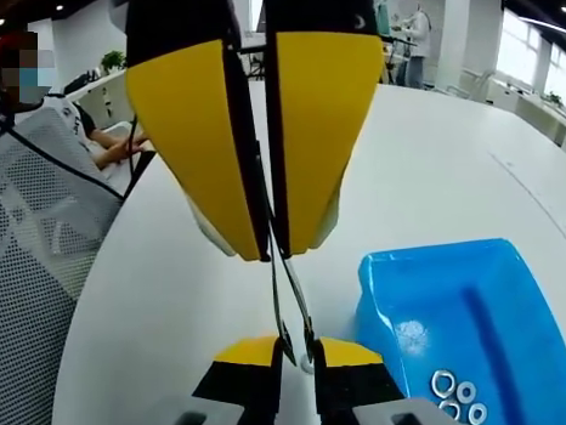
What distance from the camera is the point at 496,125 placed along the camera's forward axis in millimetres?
501

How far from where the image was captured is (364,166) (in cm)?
30.0

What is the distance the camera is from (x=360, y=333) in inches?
5.60

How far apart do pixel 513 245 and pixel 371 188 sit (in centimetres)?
16.2

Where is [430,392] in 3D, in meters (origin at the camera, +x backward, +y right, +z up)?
(-0.106, 0.086, -0.107)

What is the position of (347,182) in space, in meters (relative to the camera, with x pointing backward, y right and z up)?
(-0.273, 0.070, 0.033)

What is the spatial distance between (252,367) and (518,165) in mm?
532

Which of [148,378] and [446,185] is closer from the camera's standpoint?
[148,378]

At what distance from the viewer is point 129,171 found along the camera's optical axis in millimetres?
662

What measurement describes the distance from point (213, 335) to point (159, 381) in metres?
0.049

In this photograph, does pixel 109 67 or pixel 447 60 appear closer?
pixel 109 67

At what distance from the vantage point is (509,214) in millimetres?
226

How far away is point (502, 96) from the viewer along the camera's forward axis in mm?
1998

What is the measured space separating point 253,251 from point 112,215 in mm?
265

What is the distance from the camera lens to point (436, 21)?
280.2 cm

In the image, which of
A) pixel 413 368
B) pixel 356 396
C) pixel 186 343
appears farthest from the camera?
pixel 186 343

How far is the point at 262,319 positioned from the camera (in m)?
0.158

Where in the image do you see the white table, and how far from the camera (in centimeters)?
[152, 328], 15.0 centimeters

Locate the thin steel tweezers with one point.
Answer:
[295, 287]
